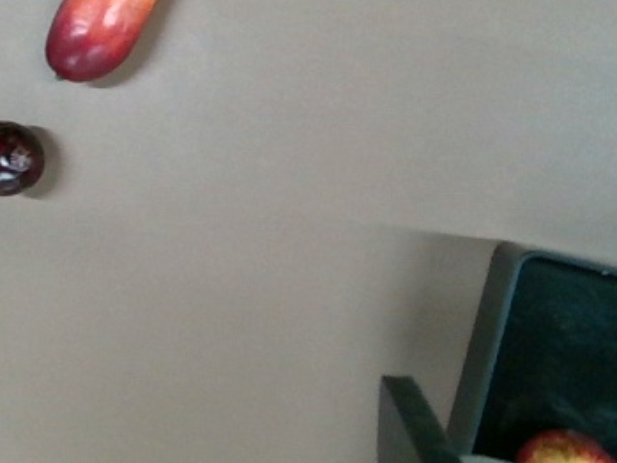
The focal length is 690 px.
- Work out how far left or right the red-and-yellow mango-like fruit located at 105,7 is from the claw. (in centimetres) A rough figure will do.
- 8 cm to the left
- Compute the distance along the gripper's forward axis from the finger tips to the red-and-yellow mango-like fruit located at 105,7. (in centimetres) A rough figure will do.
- 37 cm
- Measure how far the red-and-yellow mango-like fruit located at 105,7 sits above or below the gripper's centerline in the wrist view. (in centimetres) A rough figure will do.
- 14 cm up
